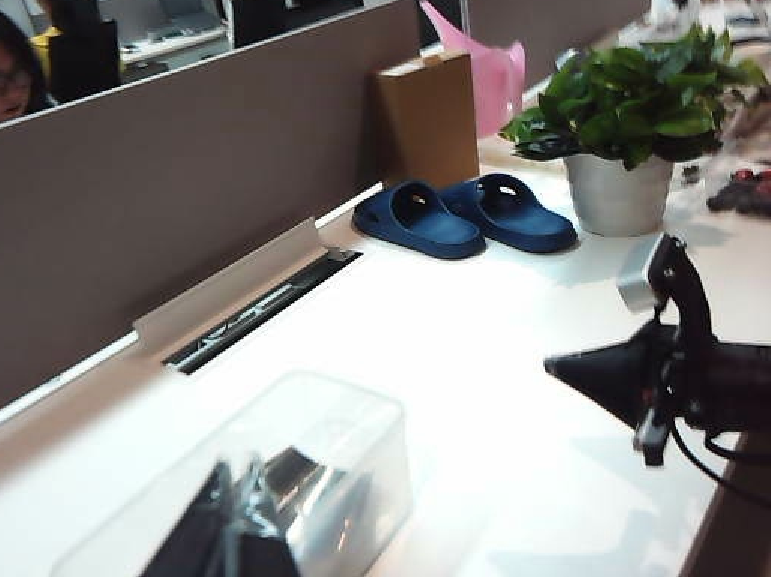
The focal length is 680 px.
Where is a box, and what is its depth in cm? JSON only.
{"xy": [423, 96], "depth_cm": 121.6}
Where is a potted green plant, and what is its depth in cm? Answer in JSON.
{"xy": [624, 113], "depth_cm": 87.5}
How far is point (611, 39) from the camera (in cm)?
203.1
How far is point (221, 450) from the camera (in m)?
0.59
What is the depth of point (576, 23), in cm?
185.9
